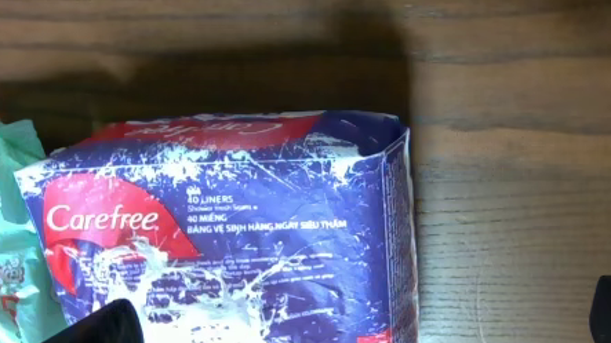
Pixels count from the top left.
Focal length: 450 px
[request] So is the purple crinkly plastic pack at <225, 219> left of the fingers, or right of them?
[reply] The purple crinkly plastic pack at <225, 219> is positioned to the gripper's left.
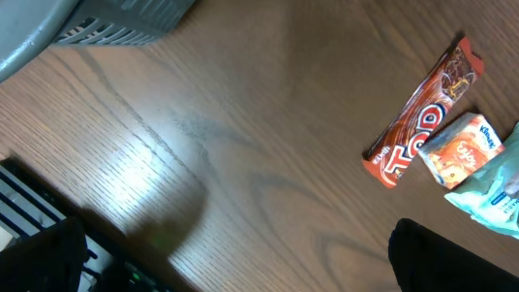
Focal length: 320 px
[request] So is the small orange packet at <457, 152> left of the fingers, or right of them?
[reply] The small orange packet at <457, 152> is positioned to the gripper's right.
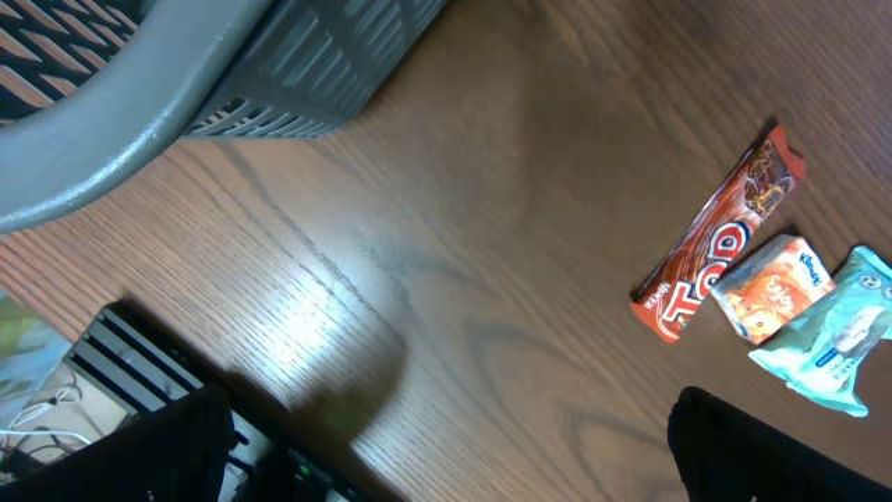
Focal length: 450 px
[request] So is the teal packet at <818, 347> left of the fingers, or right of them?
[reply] The teal packet at <818, 347> is positioned to the gripper's right.
